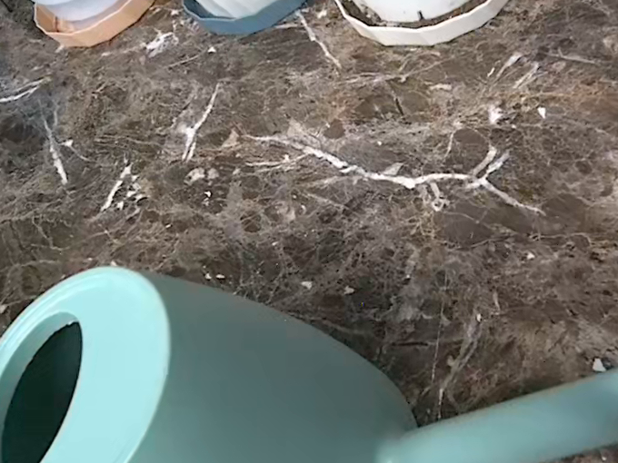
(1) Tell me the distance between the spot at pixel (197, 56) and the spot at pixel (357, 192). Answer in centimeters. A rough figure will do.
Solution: 21
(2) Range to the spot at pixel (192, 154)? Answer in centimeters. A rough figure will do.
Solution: 49
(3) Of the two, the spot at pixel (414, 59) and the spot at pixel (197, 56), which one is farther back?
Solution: spot at pixel (197, 56)
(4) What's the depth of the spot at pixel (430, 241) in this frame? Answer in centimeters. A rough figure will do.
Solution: 37
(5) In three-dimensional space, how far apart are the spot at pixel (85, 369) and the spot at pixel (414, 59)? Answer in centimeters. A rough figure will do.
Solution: 32
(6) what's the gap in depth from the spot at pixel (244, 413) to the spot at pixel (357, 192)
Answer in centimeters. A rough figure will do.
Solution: 20
